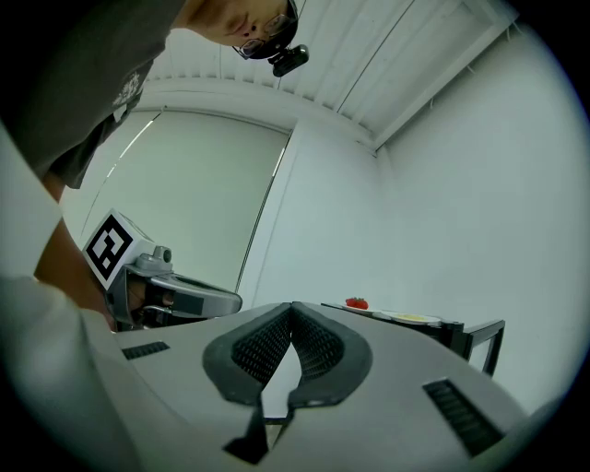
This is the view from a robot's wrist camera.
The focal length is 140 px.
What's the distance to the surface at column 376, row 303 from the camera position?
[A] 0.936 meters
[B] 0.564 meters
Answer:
[A]
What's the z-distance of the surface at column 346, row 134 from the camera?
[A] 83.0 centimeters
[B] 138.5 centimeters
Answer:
[B]
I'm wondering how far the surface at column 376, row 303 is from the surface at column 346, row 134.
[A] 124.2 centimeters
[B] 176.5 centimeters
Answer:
[B]
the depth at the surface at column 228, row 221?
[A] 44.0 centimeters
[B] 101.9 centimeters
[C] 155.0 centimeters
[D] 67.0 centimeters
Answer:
[B]
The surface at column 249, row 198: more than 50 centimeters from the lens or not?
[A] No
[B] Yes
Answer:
[B]
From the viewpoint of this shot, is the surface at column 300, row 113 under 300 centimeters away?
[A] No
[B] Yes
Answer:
[B]
